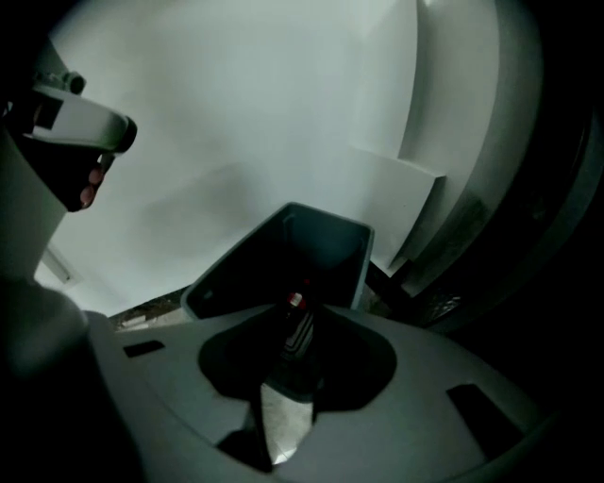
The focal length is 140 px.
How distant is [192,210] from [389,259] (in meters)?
0.520

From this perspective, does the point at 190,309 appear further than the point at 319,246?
No

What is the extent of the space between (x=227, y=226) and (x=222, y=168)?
141 millimetres

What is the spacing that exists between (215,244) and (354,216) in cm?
41.2

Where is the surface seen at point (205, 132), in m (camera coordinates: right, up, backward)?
(-0.173, 0.185, -0.193)

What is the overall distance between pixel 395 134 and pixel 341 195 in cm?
24.0

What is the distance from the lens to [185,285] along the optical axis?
34.0cm

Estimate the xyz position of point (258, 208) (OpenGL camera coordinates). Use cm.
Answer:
(-10.9, 6.8, -34.8)

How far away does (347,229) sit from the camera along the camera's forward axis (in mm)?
273

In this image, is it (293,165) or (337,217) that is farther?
(293,165)

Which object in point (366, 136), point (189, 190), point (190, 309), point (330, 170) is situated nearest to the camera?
point (190, 309)

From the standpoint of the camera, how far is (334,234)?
0.295 m

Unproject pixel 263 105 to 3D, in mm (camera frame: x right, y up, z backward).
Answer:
(-73, 253, -214)

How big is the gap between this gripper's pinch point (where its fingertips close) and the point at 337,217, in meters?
0.204

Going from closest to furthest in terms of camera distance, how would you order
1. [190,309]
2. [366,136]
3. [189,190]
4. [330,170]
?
[190,309], [189,190], [366,136], [330,170]

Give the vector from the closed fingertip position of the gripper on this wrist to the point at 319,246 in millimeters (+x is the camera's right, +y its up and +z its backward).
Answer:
(50, 25, -225)

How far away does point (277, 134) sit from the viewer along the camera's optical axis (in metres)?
0.265

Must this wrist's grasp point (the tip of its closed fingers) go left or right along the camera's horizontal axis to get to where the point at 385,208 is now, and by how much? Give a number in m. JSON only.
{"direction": "right", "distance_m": 0.225}

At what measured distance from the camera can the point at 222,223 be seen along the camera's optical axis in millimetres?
315

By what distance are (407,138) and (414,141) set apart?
0.134ft

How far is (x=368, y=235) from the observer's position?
24.5 cm

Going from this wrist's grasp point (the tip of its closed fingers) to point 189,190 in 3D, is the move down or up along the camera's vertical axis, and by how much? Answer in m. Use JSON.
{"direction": "up", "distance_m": 0.143}

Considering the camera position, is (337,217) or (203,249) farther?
(203,249)

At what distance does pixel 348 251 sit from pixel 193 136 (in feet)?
1.241

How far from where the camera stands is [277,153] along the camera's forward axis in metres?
0.291

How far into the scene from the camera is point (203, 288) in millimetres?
163

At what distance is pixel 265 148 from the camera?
272 mm
